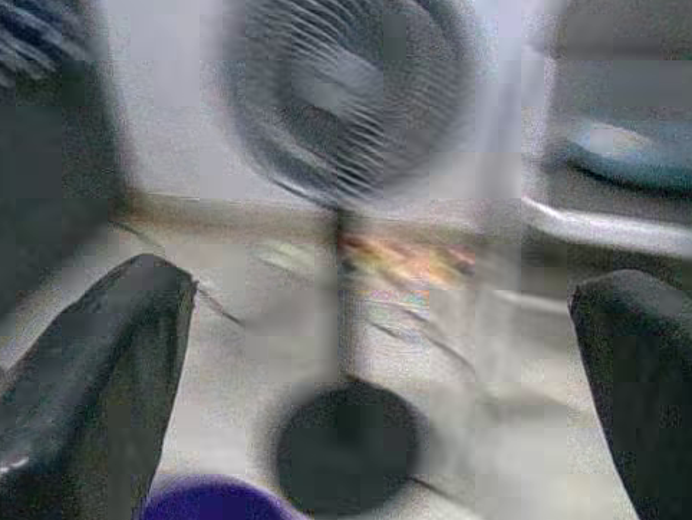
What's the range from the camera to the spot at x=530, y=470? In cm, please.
95.8 cm.
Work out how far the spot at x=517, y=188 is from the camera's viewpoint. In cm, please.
100.9 cm.
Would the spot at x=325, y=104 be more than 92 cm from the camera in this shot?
Nope.
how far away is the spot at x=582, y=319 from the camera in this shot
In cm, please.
10.1 cm.
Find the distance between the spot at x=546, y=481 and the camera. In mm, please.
941 mm.
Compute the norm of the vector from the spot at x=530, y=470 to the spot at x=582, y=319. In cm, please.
95.7 cm.
